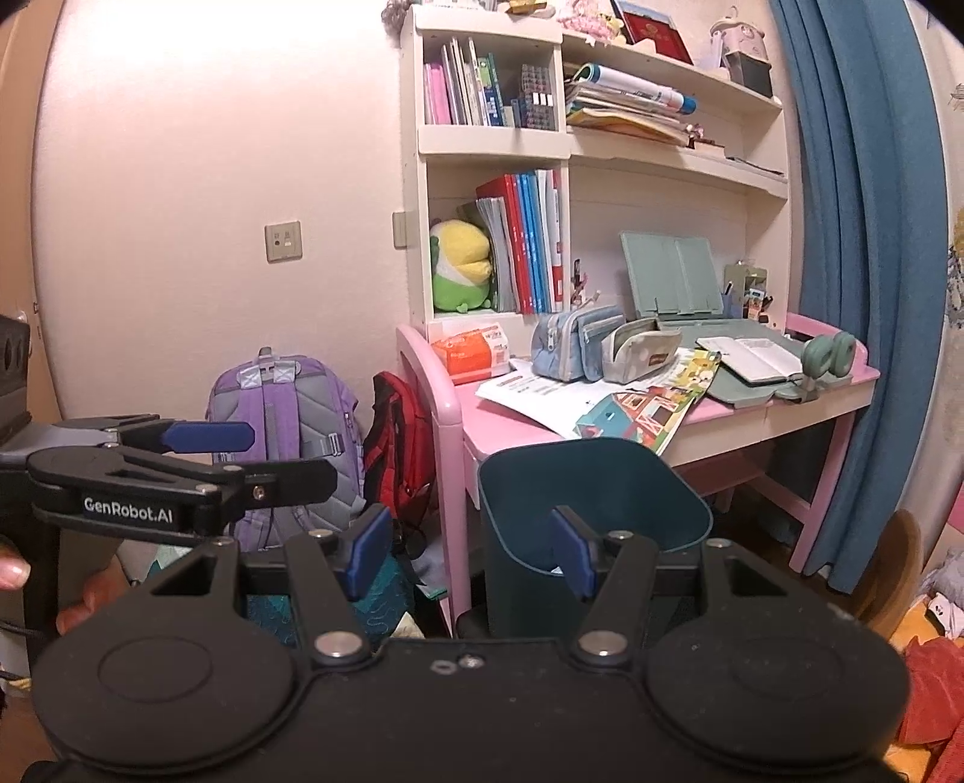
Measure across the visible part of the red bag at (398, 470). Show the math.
True span ≈ 36.3 cm
Opposite edges: (396, 377), (401, 553)
Span in pixels = √((401 − 396)² + (553 − 377)²) = 176 px
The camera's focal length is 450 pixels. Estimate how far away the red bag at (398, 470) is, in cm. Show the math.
Depth = focal length × true span / span in pixels = 450 × 36.3 / 176 = 92.8 cm
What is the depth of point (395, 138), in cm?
89.9
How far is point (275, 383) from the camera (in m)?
0.911
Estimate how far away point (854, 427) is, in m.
0.949
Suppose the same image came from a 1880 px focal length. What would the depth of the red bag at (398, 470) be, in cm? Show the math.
Depth = focal length × true span / span in pixels = 1880 × 36.3 / 176 = 387.8 cm
